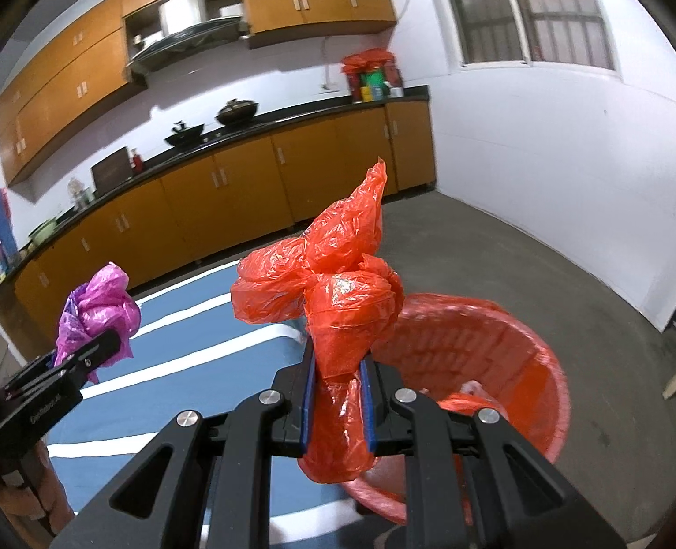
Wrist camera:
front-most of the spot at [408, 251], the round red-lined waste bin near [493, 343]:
The round red-lined waste bin near [493, 343].
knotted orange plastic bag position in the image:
[334, 308]
